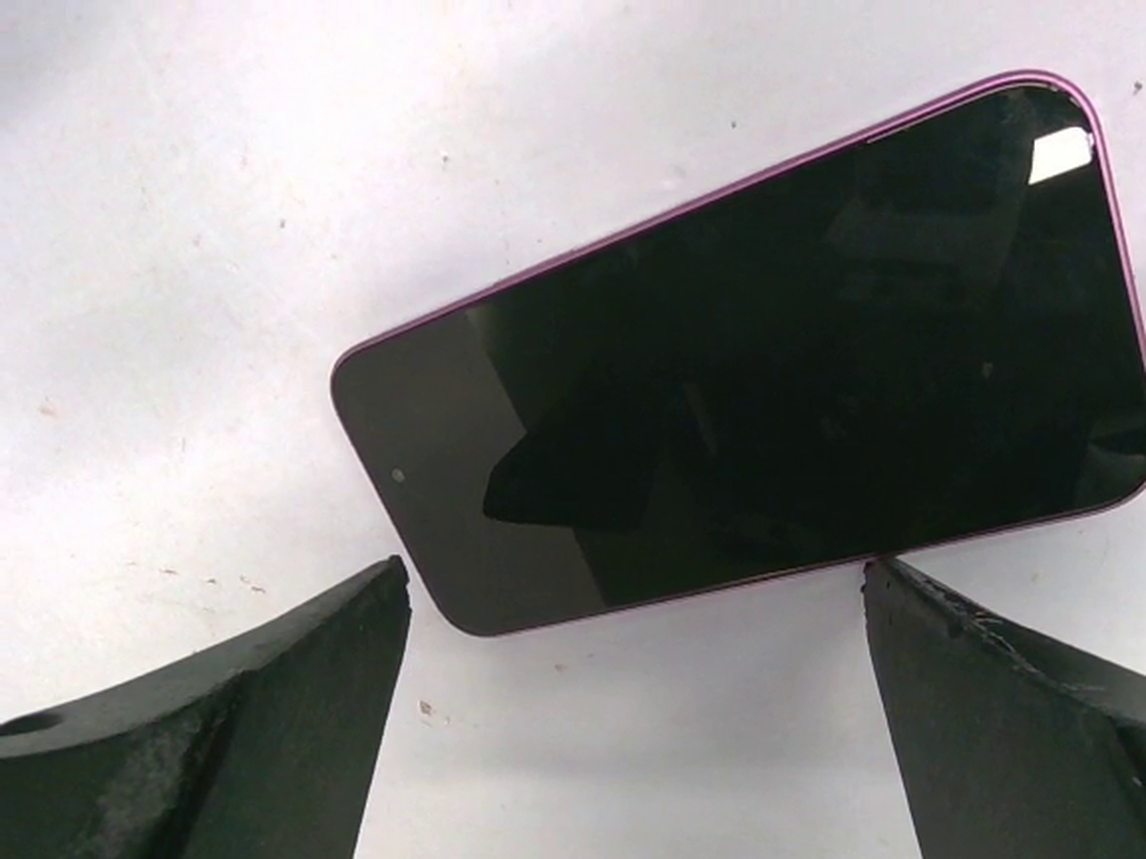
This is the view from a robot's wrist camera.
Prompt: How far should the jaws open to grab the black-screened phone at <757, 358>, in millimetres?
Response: Roughly 72 mm.

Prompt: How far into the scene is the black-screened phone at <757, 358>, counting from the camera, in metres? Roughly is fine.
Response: Its depth is about 0.14 m.

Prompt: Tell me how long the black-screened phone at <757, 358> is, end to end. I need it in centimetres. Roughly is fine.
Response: My estimate is 16 cm.

